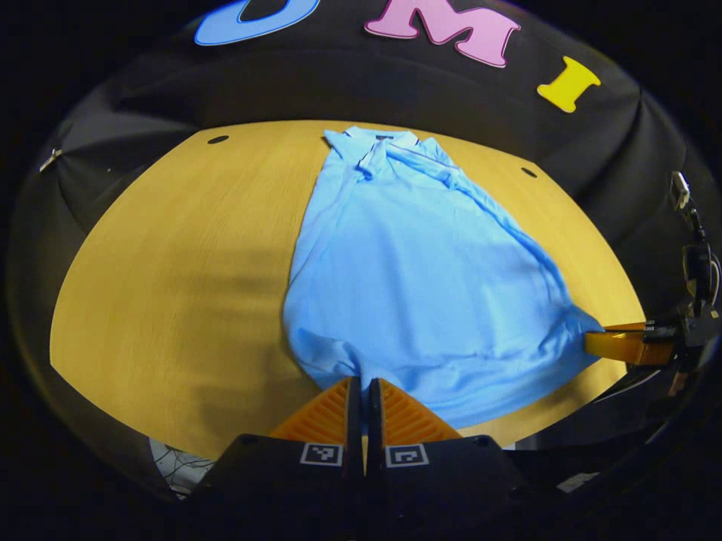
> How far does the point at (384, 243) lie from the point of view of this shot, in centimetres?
Its depth is about 26.3 centimetres.
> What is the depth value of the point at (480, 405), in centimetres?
15.4 centimetres, roughly.
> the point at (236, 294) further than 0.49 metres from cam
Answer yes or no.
No.
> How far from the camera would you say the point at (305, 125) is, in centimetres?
48.4 centimetres or so.
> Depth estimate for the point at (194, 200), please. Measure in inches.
Its depth is about 11.4 inches.
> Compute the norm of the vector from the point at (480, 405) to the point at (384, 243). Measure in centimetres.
20.9 centimetres or so.
